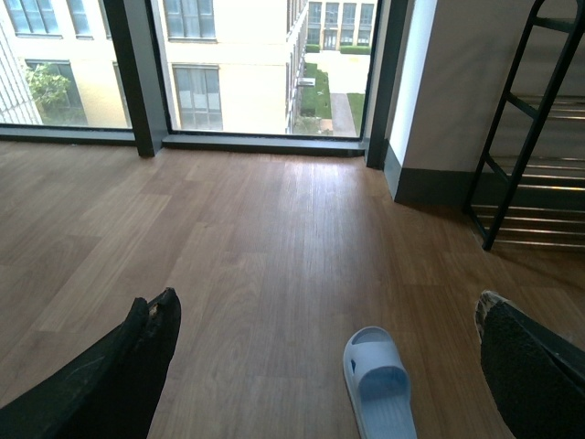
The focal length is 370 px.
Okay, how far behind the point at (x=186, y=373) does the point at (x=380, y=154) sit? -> approx. 27.6 inches
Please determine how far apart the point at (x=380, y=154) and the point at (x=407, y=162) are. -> approx. 10.0 inches
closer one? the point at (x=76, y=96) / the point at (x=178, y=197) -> the point at (x=178, y=197)
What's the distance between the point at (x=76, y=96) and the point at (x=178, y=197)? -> approx. 34.4 inches
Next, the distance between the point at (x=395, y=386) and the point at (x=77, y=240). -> approx. 31.7 inches
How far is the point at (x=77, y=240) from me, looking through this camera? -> approx. 35.6 inches
